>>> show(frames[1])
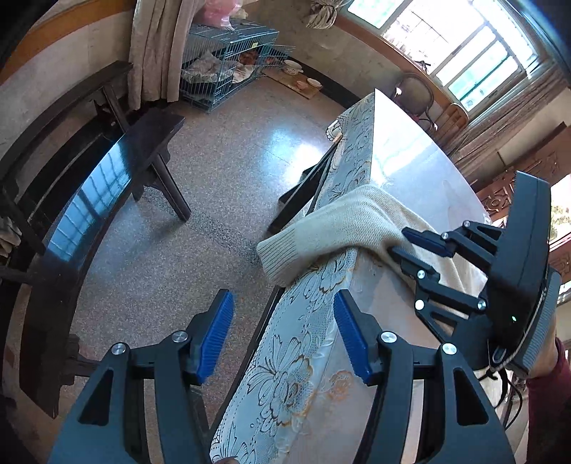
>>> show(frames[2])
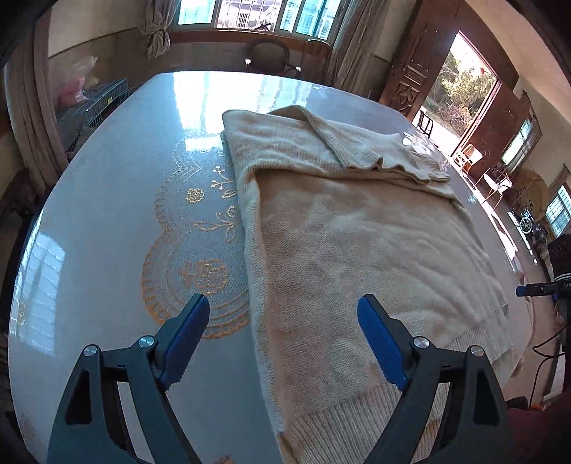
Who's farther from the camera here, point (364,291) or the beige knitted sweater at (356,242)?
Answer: The beige knitted sweater at (356,242).
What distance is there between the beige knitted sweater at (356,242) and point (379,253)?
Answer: 30 millimetres.
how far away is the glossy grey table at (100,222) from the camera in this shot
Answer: 182 millimetres.
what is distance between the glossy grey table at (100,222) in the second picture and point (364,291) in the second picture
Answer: 291 millimetres.
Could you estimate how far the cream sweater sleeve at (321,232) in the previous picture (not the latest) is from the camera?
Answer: 219 millimetres.
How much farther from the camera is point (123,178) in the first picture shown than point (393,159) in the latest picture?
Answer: 128 millimetres.
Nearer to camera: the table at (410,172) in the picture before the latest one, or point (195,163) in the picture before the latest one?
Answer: The table at (410,172) in the picture before the latest one.
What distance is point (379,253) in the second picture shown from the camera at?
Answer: 229 millimetres.
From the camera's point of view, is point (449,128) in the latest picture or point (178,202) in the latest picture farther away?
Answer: Point (449,128) in the latest picture.
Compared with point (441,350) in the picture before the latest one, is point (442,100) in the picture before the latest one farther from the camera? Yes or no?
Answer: Yes.
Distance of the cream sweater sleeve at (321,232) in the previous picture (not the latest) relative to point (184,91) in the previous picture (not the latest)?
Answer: 1577 millimetres.
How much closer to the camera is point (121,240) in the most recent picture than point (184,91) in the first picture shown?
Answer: 1004 millimetres.
